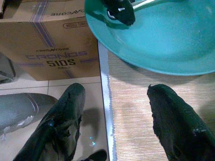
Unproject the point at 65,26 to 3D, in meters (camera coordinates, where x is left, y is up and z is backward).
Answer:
(0.152, 0.194, -0.497)

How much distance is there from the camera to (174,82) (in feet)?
0.584

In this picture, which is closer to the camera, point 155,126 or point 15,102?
point 155,126

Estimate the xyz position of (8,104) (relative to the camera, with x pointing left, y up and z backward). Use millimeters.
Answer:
(233, -61, -319)

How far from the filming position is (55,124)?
6.2 cm

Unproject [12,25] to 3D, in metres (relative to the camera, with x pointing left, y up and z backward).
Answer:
(0.347, 0.195, -0.492)

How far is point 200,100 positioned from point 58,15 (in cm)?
50.1

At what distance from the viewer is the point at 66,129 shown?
0.065m

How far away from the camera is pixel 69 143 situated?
70 mm

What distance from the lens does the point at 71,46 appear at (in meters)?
0.598

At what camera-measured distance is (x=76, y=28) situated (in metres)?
0.508

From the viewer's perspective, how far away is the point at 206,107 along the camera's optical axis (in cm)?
16.6

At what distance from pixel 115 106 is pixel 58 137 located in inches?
4.50

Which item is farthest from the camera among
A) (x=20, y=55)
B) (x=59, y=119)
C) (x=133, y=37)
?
(x=20, y=55)

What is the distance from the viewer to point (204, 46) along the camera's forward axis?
185 mm

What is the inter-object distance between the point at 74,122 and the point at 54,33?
533 mm

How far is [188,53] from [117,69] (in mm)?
98

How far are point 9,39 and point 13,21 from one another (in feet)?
0.335

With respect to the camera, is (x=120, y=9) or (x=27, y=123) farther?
(x=27, y=123)

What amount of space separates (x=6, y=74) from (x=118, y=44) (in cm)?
99.3

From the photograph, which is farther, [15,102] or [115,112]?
[15,102]

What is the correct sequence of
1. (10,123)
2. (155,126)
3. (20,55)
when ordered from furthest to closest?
(20,55) > (10,123) > (155,126)

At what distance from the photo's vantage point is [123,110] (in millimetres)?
168
